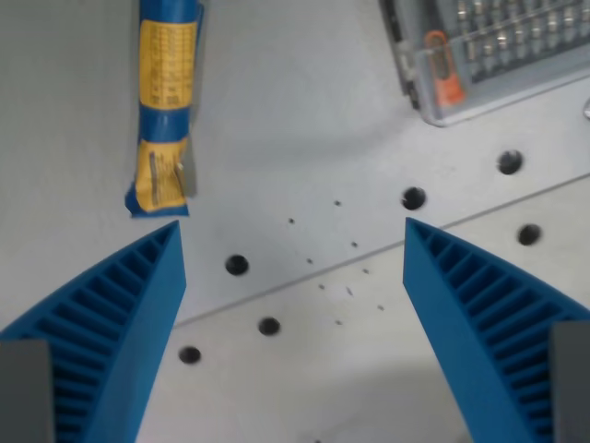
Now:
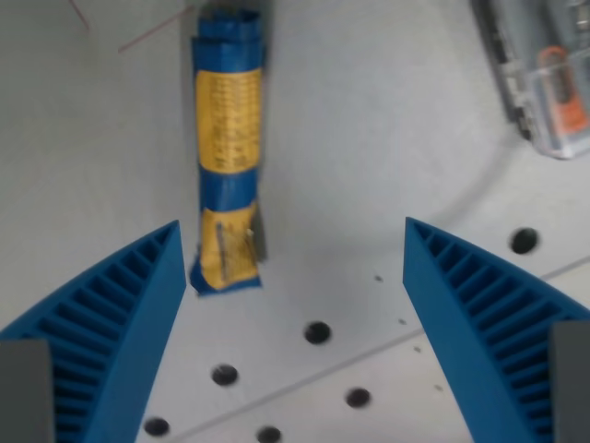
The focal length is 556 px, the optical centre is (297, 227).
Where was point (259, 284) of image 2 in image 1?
[186, 214]
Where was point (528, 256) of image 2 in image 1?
[418, 211]
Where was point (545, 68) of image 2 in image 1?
[429, 49]
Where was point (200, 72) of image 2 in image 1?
[144, 20]
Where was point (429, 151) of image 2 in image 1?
[337, 112]
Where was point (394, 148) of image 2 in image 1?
[308, 106]
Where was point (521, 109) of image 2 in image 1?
[411, 83]
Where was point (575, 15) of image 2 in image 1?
[456, 6]
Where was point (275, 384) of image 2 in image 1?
[197, 308]
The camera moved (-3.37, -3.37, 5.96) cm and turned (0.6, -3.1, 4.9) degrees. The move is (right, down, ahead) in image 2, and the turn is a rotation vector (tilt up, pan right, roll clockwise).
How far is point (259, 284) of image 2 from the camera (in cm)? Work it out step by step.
Same point in image 1: (186, 214)
Lens distortion: small
Corrected for the turn = (186, 214) rotated by (-0.6, 3.1, -4.9) degrees = (217, 228)
Shift in y = 228 - 284 = -56 px
Pixels from centre = 228 - 227 = 1 px
Depth = (focal length · move down - pixels from centre · move ahead) / shift = (556 · (-3.37) - 1 · 5.96) / (-56) = (-1873.72 - 5.96) / (-56) = -1879.68 / (-56) = 33.6 cm
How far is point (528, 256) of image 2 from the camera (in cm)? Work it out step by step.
Same point in image 1: (418, 211)
Lens distortion: small
Corrected for the turn = (418, 211) rotated by (-0.6, 3.1, -4.9) degrees = (448, 205)
Shift in x = 448 - 528 = -80 px
Pixels from centre = 448 - 297 = 151 px
Depth = (focal length · move right - pixels from centre · move ahead) / shift = (556 · (-3.37) - 151 · 5.96) / (-80) = (-1873.72 - 899.96) / (-80) = -2773.68 / (-80) = 34.7 cm
